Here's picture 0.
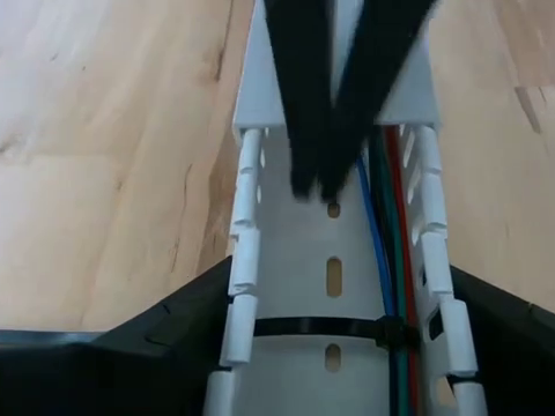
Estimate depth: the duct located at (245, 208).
9.0 cm
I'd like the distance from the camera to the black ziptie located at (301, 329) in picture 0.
10.9 cm
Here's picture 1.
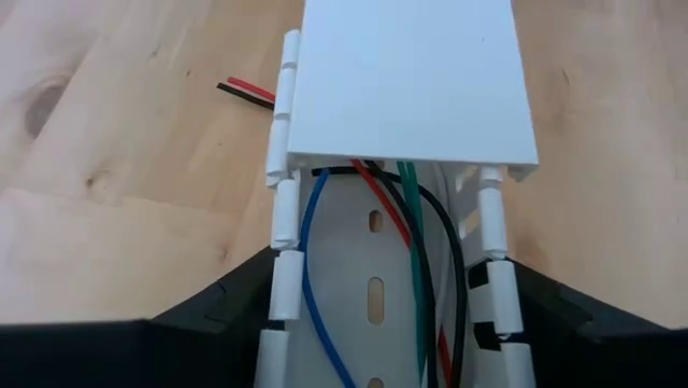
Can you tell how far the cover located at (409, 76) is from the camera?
8.3 cm
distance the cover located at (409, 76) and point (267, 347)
6.9 cm
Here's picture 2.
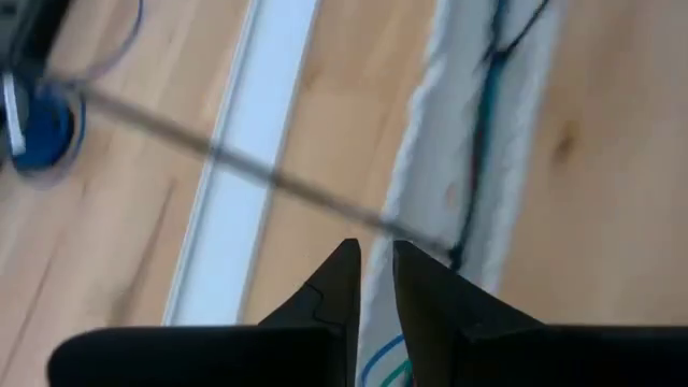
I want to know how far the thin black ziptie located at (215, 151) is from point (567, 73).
21.1 cm
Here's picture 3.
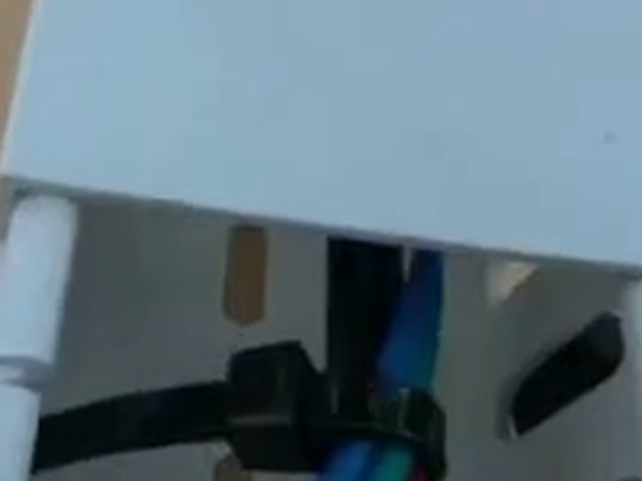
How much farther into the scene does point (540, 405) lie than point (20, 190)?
2.5 cm
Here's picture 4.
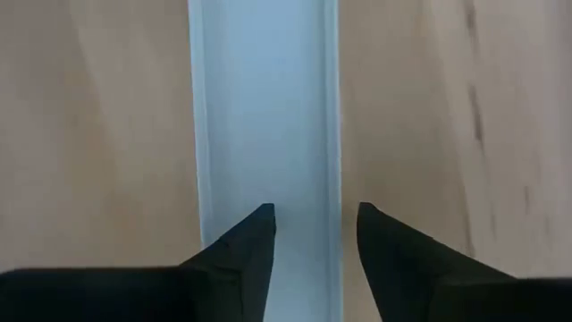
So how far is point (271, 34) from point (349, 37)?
3.0 cm
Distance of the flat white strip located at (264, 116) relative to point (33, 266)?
10.1 cm
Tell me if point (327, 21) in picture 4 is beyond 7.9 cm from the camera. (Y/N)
Y
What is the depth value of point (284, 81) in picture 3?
8.6 cm
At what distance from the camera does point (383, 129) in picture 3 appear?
8.6 cm
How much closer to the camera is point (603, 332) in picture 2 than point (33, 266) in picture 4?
7.0 cm
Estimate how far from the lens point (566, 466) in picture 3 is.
9.5 cm
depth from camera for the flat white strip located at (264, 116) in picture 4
11.2 cm
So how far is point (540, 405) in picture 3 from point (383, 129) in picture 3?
3.2 cm
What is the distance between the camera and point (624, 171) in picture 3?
9.0 cm
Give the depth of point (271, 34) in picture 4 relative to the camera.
11.1 cm
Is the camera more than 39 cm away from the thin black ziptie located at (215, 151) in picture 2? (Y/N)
N
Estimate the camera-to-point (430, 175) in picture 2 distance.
19.0 cm
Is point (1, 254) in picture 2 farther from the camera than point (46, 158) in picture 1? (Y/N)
Y
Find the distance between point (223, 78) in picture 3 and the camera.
8.4 cm
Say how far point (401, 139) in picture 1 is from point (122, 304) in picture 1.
10.0 cm
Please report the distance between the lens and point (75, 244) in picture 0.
14.4 cm
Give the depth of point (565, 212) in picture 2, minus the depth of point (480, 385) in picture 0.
9.8 cm
